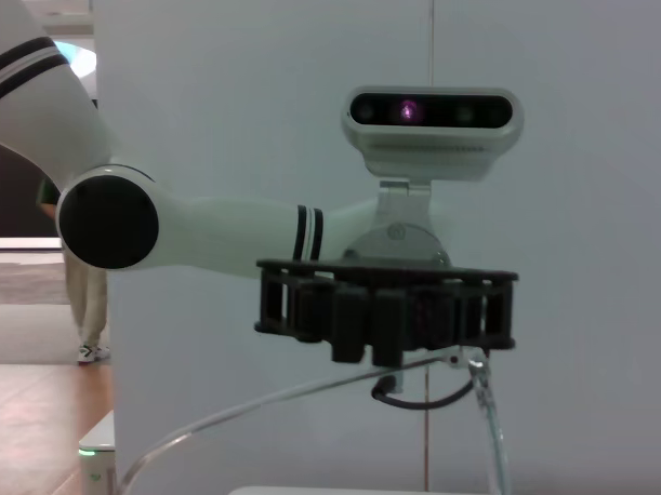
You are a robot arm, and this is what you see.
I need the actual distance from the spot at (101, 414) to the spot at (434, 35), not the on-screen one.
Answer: 3121 millimetres.
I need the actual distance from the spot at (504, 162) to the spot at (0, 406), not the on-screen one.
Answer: 3411 millimetres.
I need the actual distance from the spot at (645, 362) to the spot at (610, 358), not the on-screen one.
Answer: 40 millimetres.
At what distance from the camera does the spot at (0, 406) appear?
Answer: 3423 millimetres.
